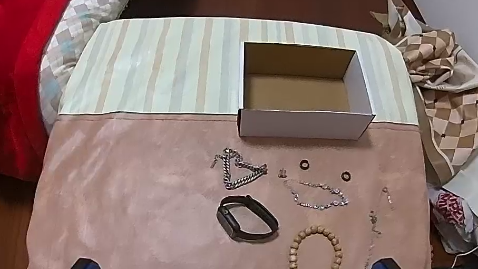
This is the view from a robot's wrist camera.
(1) Checking: how far is the black wristband from my camera right now?
(1) 15.6 inches
(2) 10.5 inches
Solution: (1) 15.6 inches
(2) Can you estimate how wide the black wristband actually is?
(1) 2.8 inches
(2) 1.4 inches
Solution: (1) 2.8 inches
(3) The cardboard box @ x=298, y=92 from the striped cloth @ x=148, y=64, distance?
(1) 9.7 inches
(2) 4.9 inches
Solution: (1) 9.7 inches
